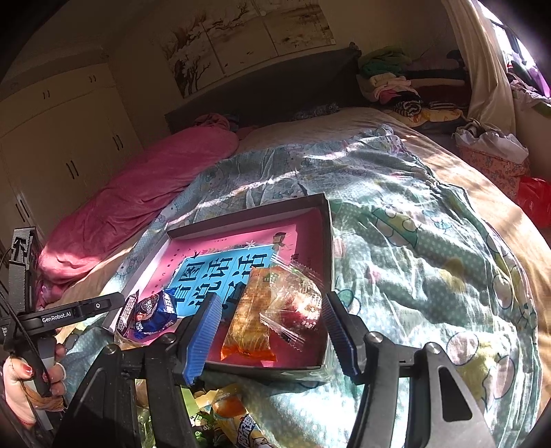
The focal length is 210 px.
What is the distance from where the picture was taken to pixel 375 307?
16.1cm

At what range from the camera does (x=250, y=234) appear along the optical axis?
0.31 meters

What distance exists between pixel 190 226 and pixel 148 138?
2826 mm

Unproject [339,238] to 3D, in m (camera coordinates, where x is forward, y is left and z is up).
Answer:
(0.245, -0.079, 0.003)

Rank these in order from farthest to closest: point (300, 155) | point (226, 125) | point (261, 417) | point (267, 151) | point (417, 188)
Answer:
1. point (226, 125)
2. point (267, 151)
3. point (300, 155)
4. point (417, 188)
5. point (261, 417)

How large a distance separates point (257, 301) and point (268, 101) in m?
2.04

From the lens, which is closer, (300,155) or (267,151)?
(300,155)

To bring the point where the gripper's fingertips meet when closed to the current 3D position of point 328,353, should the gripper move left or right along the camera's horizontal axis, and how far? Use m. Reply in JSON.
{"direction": "right", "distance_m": 0.033}

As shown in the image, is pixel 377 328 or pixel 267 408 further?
pixel 377 328

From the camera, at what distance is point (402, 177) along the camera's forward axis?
0.32 m

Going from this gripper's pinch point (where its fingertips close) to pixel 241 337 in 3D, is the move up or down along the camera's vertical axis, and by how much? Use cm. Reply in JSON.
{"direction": "down", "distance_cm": 3.8}

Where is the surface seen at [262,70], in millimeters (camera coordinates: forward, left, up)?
(1533, 101, 1627)

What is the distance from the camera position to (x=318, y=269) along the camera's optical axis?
0.21 meters

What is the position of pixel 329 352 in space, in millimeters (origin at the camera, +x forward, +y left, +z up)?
(121, -37, -72)

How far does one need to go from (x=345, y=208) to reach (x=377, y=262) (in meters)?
0.11

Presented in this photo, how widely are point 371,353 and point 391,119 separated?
3.279 ft

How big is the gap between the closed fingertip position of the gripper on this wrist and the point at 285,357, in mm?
47

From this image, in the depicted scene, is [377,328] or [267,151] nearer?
[377,328]

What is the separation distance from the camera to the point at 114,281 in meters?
0.33

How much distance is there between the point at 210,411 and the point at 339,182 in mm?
389

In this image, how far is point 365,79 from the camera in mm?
1165

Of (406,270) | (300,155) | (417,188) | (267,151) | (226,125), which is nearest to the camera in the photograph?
(406,270)

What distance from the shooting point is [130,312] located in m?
0.23

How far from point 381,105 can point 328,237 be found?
1.54m

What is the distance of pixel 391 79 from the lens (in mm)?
985

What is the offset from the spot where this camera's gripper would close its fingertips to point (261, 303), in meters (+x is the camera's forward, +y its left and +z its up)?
(0.045, 0.011, -0.016)

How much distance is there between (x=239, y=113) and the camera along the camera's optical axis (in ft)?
6.01
